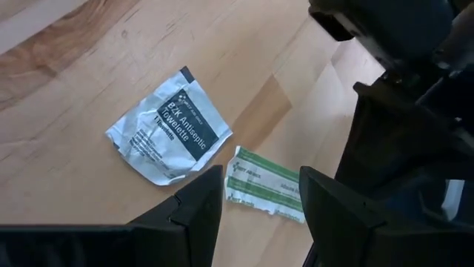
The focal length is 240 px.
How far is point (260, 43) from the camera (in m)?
0.167
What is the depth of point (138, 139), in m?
0.116
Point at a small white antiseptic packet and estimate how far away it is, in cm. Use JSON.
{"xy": [168, 136], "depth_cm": 12.5}
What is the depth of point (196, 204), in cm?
6.8
